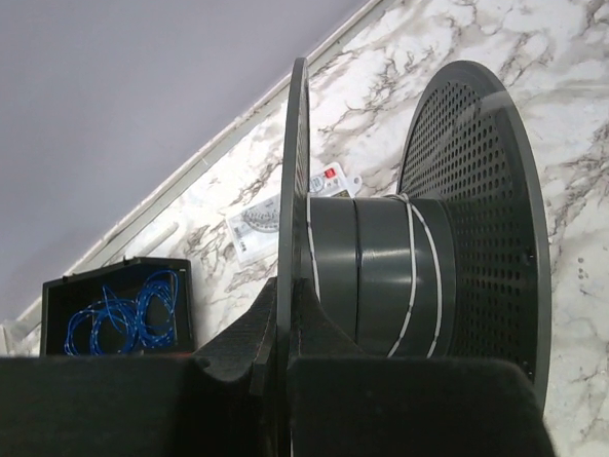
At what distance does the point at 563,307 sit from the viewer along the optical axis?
43.0 centimetres

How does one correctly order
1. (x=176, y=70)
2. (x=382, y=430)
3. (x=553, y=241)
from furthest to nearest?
(x=176, y=70) → (x=553, y=241) → (x=382, y=430)

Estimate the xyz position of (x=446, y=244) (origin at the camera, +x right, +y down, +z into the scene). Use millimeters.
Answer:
(58, 7, 163)

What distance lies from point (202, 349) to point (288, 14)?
1.868ft

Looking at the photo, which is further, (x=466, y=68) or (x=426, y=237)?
(x=426, y=237)

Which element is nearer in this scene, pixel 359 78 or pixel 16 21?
pixel 16 21

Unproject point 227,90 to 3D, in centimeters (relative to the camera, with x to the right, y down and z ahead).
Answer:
(-11.0, -19.6, 57.8)

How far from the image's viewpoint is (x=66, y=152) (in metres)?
0.48

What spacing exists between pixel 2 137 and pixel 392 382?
51.8 centimetres

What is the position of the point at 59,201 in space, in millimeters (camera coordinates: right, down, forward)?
(-320, -35, 525)

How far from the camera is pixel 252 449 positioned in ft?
0.20

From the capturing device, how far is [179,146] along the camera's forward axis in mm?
591

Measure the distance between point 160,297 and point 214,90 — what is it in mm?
292

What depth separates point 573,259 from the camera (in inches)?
17.43

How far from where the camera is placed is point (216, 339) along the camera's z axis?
88mm

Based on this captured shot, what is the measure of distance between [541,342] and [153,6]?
0.47m

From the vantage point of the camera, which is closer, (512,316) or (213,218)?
(512,316)

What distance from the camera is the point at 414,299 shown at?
165mm

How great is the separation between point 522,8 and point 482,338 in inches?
23.13

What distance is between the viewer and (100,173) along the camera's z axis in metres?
0.54

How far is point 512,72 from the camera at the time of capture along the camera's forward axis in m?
0.53

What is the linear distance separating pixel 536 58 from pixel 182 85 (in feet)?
1.53

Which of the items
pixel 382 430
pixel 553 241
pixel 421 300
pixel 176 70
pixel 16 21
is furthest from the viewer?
pixel 176 70
